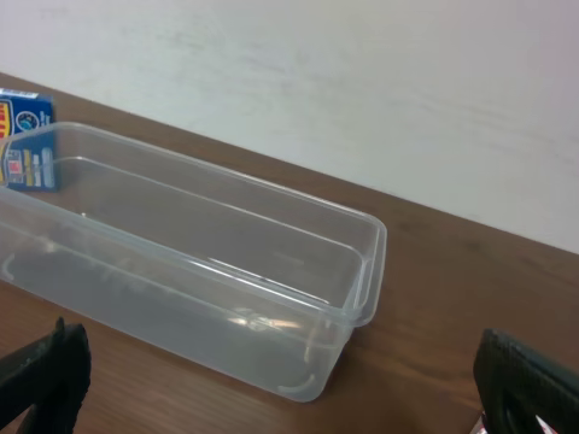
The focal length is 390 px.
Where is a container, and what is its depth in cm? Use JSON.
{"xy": [168, 221], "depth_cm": 38.4}
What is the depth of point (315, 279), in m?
0.36
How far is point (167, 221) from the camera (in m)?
0.38
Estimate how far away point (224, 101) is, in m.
0.64
